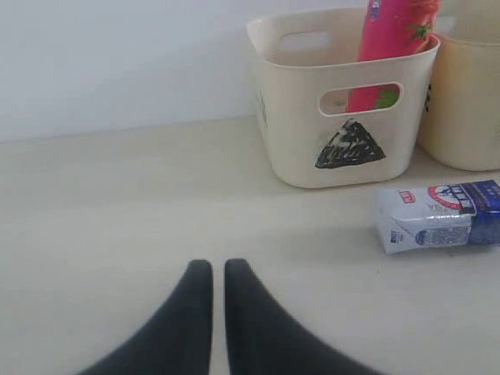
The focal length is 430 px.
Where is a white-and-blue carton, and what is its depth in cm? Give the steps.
Pixel: (439, 215)
Endpoints: (436, 186), (441, 246)
Size in pixels = sqrt((441 - 436)^2 + (246 - 186)^2) = 60 px
Actual size: about 5.2 cm
Depth = focal length * actual size / size in pixels = 430 * 5.2 / 60 = 37.3 cm
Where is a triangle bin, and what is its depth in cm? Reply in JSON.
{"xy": [291, 131], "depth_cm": 44.4}
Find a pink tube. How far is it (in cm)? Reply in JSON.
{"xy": [391, 36], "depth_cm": 41.4}
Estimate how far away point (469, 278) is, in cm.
35.4
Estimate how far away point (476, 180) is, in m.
0.469
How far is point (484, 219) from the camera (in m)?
0.352
